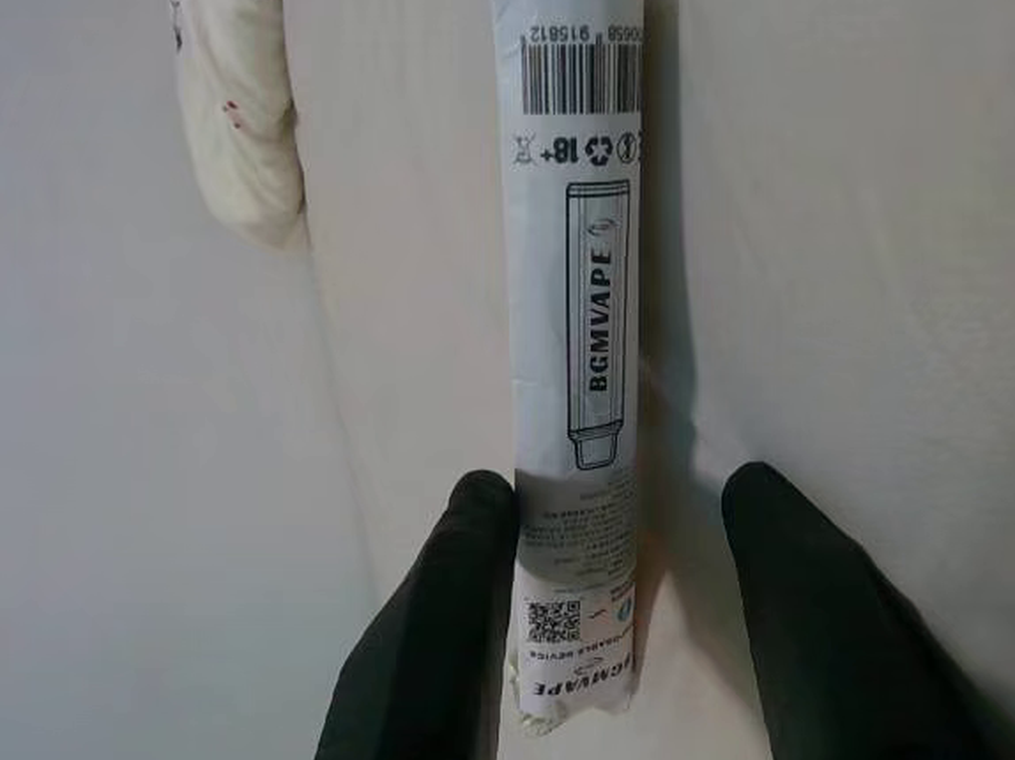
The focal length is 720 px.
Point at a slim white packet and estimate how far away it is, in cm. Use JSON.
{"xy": [577, 347], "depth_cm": 9.8}
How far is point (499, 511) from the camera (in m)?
0.094
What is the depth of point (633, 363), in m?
0.102
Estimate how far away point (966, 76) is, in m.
0.062
